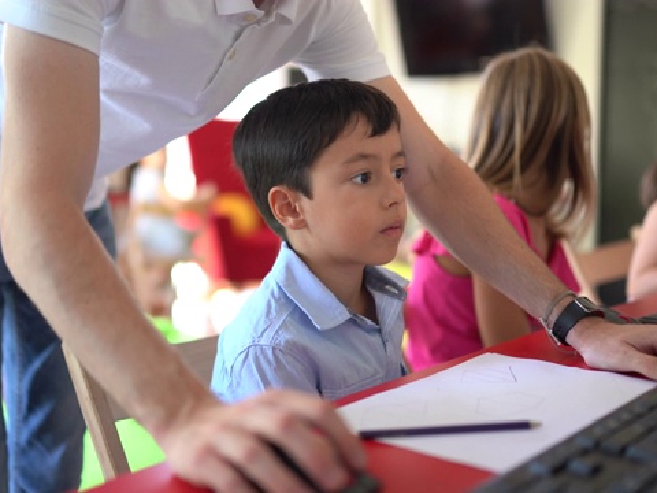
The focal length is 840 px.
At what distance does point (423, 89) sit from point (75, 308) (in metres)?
4.21

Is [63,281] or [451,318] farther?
[451,318]

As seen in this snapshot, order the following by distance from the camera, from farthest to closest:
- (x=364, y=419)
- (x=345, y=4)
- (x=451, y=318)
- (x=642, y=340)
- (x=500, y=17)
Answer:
1. (x=500, y=17)
2. (x=451, y=318)
3. (x=345, y=4)
4. (x=642, y=340)
5. (x=364, y=419)

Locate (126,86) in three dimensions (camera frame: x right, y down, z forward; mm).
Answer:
(-243, -192, 1005)

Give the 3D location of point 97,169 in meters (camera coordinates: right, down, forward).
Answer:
(-0.32, -0.11, 1.17)

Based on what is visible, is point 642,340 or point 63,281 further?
point 642,340

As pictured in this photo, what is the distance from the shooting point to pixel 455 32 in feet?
14.5

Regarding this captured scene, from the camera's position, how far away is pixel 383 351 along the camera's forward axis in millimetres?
1045

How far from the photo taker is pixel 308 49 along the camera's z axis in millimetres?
1181

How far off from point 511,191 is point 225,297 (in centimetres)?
263

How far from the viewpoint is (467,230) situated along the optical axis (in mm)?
1108

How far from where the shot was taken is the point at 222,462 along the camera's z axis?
20.7 inches

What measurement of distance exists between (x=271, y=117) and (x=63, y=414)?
566mm

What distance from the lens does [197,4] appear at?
921 mm

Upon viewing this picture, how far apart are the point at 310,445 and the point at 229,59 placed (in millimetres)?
612

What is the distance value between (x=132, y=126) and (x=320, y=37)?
0.28 metres

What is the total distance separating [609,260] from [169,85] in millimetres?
2330

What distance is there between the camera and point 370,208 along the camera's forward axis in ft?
3.29

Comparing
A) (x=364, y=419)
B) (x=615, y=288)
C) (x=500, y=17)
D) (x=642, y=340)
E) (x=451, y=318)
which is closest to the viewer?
(x=364, y=419)

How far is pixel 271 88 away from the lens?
459 cm

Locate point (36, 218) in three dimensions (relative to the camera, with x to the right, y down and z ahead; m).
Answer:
(-0.22, -0.02, 0.63)

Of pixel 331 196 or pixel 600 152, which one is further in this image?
pixel 600 152

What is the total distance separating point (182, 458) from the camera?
1.80 feet
